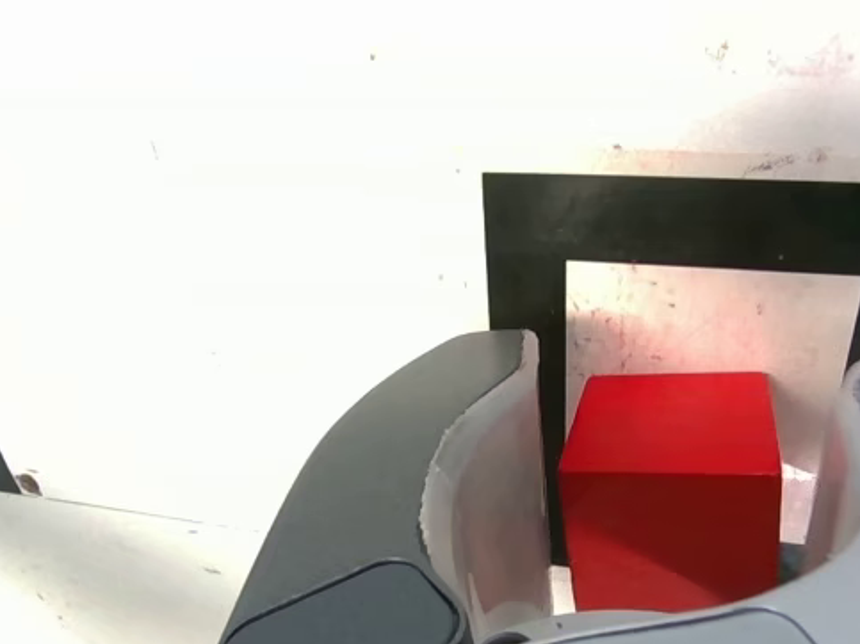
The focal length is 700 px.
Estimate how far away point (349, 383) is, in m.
0.181
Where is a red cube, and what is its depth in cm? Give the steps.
Position in the image: (670, 488)
Opposite edges: (562, 494), (781, 489)
Apparent span = sqrt((781 - 562)**2 + (494 - 489)**2) = 219 px
Real span ~ 3.9 cm
Depth = focal length * real span / apparent span = 700 * 3.9 / 219 = 12.5 cm
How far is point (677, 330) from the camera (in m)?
0.153
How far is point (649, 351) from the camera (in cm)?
15.8
